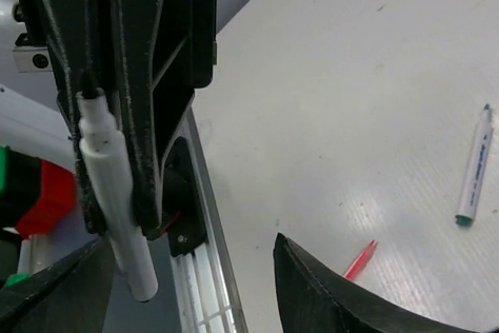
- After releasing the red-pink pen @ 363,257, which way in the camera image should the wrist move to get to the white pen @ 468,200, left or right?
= right
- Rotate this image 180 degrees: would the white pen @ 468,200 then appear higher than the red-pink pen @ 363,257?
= no
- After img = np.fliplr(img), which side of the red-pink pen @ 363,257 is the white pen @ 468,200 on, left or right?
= left
